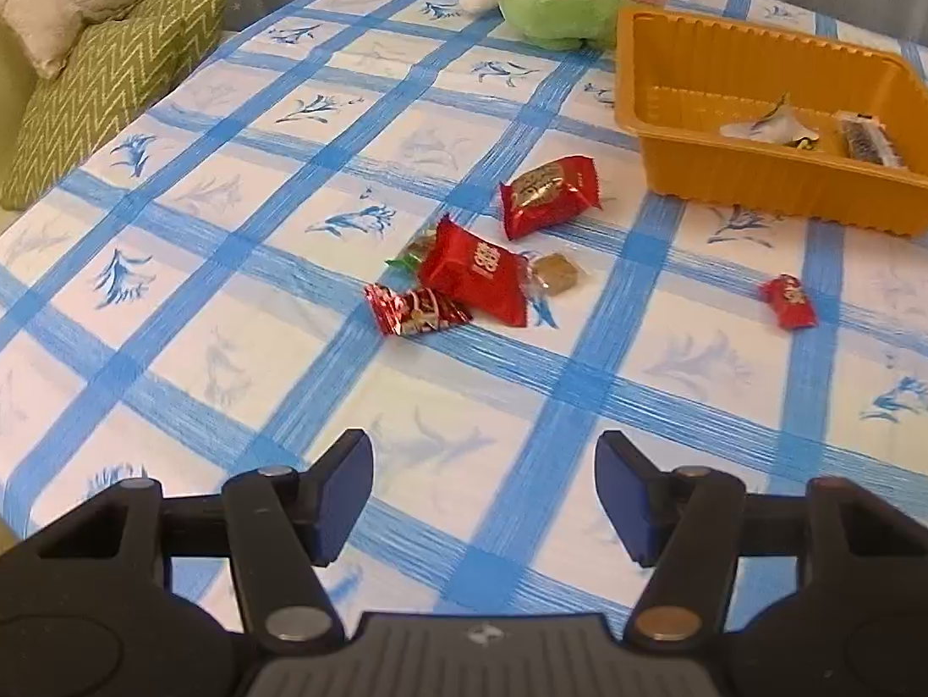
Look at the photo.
How far do you reckon the crinkly red twist-wrapped sweet near (480, 274) is from the blue-checked cloth near (169, 320)? Report lengths in centimeters. Number only.
Answer:
19.2
Depth reading at the blue-checked cloth near (169, 320)? Report lengths in centimeters. Number only.
Answer:
35.2
I'm curious how wide the crinkly red twist-wrapped sweet near (480, 274) is. Report lengths in centimeters. Number only.
Answer:
3.5
What's your best estimate of how long the crinkly red twist-wrapped sweet near (480, 274) is? Report lengths in centimeters. Number only.
Answer:
5.5
Looking at this photo, what's the depth of the crinkly red twist-wrapped sweet near (480, 274)? Report lengths in centimeters. Number only.
Answer:
33.6
